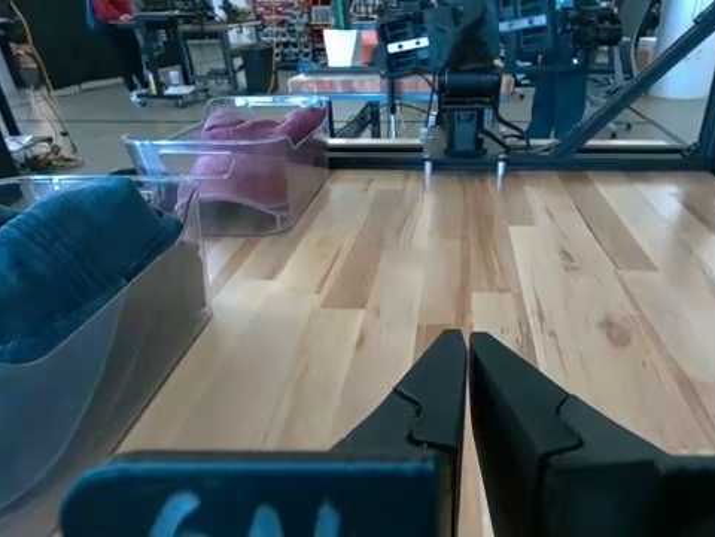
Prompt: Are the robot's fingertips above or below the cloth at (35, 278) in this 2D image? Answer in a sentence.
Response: The robot's fingertips appear below the cloth at (35, 278) in the 2D image.

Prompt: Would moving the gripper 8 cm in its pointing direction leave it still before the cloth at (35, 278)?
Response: Yes

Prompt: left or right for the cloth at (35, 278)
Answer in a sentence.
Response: To bring the tool in line with the cloth at (35, 278), nudge it left.

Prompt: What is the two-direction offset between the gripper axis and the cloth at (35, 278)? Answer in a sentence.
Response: To center the cloth at (35, 278) on the tool axis, the gripper moves 20.7 cm left and 2.8 cm down.

